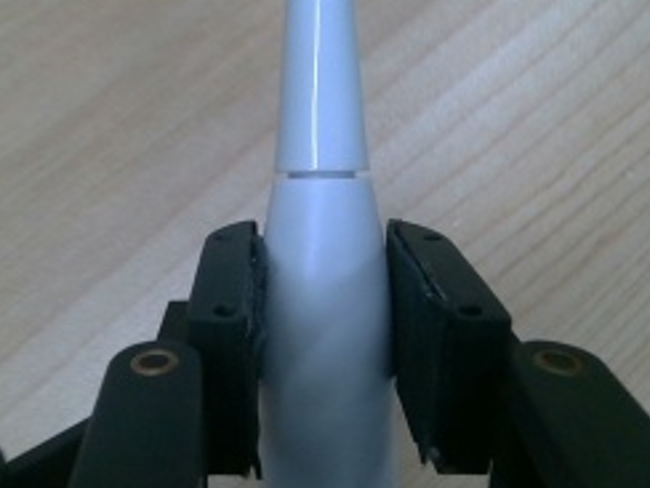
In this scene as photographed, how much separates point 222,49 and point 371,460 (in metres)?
0.113

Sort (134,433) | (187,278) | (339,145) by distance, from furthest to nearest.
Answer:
(187,278) → (339,145) → (134,433)

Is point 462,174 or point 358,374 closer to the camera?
point 358,374

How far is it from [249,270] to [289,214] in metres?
0.011

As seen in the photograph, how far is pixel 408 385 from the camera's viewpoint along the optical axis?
0.090 meters

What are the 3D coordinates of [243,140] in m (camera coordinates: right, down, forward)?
(-0.022, -0.028, 0.152)

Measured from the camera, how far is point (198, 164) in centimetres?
15.1

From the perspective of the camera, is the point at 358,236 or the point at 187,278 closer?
the point at 358,236

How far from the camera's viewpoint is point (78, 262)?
0.483ft

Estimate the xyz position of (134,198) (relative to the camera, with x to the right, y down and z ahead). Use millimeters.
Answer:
(-51, -12, 150)

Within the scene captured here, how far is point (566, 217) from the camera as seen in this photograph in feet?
0.490

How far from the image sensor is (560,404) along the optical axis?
6.7 cm

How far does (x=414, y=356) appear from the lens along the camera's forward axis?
0.088m

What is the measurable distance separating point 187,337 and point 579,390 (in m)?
0.048

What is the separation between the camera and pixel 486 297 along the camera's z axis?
8.1cm

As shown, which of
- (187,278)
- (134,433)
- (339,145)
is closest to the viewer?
(134,433)

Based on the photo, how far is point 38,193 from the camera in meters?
0.150

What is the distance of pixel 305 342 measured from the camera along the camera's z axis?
0.091 metres

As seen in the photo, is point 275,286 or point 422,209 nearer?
point 275,286

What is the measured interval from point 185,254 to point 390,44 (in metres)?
0.078

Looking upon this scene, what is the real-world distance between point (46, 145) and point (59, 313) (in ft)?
0.152

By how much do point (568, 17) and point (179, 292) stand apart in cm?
12.4

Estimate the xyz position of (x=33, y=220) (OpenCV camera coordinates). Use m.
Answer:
(-0.079, -0.006, 0.149)
